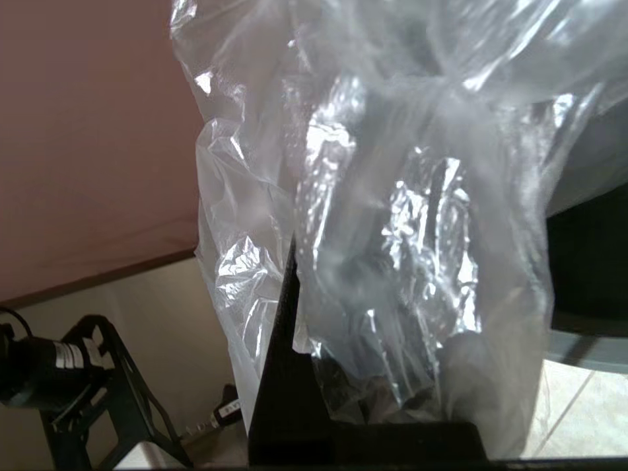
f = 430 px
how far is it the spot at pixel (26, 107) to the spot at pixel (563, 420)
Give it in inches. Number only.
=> 30.5
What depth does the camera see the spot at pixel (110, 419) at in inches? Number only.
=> 21.1
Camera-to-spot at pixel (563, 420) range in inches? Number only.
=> 19.7
